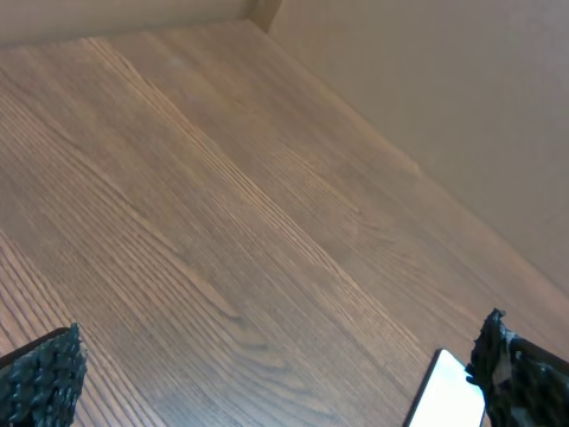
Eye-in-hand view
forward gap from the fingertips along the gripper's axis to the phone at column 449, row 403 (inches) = 8.9
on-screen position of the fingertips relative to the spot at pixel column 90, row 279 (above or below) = below
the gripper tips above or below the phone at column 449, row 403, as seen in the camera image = above
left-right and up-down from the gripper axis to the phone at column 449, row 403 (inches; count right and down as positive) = 8.2, 12.4
